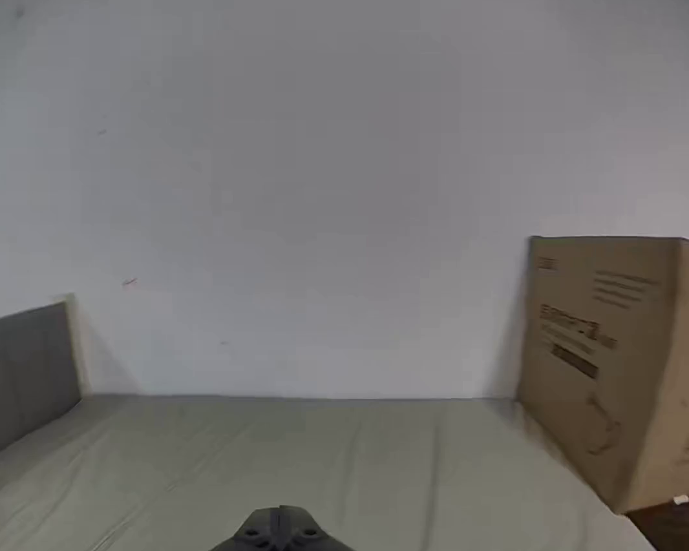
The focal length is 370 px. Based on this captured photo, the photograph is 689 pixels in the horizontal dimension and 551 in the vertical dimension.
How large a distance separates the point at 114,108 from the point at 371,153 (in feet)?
2.84

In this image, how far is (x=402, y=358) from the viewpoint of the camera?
1.07 meters

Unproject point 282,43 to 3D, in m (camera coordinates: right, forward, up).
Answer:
(-0.154, 1.018, 0.737)

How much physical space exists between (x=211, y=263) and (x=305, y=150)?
1.432 feet

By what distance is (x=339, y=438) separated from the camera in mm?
802

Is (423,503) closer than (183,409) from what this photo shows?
Yes

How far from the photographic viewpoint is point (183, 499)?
53.0 centimetres

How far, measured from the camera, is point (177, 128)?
1.04 meters

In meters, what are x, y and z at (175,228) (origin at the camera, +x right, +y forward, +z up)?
(-0.511, 1.057, 0.162)

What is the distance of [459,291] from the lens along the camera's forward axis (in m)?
1.06

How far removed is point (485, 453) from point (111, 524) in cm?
77.7

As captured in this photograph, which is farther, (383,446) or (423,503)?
(383,446)

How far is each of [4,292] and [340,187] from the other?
4.557 ft

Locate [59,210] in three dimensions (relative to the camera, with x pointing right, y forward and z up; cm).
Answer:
(-99.4, 105.5, 29.7)

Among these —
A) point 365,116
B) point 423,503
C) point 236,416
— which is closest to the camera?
point 423,503

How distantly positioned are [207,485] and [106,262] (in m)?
0.86

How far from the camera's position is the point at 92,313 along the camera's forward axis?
1.07 meters

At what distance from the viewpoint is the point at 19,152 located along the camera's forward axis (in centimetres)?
104.3

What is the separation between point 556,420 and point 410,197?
708 mm

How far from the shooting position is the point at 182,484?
57.7 centimetres

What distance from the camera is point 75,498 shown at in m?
0.48

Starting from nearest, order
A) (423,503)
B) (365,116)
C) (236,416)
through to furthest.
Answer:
(423,503) < (236,416) < (365,116)

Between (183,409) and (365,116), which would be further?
(365,116)
